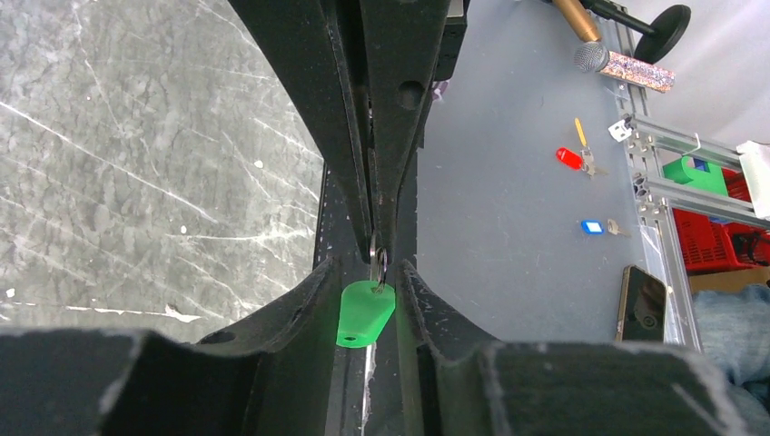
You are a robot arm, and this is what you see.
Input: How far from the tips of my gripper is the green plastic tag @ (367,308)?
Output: 1.9 cm
